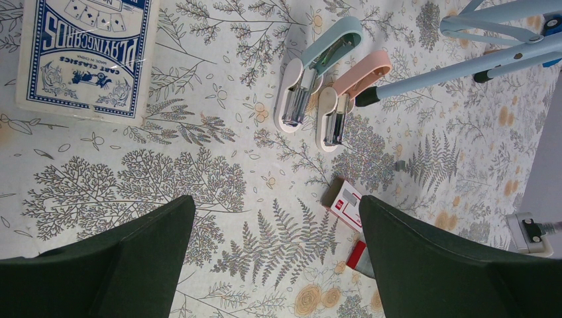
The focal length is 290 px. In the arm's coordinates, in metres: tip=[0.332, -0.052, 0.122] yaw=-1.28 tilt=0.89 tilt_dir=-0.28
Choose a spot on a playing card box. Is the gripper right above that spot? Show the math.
Playing card box: pixel (88, 38)
Spot straight below the gripper: (205, 166)
Offset right in the image ≈ -0.076 m
Offset up in the image ≈ 0.087 m
Image right, in the arm's axes = (cos(yaw), sin(yaw)) = (cos(-1.28), sin(-1.28)) = (0.287, -0.958)
Image up, in the arm's axes = (-sin(yaw), cos(yaw)) = (0.958, 0.287)
Move = offset right × image right + offset up × image up = -0.076 × (0.287, -0.958) + 0.087 × (0.958, 0.287) = (0.062, 0.098) m
Goal = tip + move = (0.332, -0.052) + (0.062, 0.098) = (0.394, 0.046) m
Length of the move = √(0.062² + 0.098²) = 0.116 m
Lined up (within 0.02 m)? 0.116 ≥ 0.02, so no
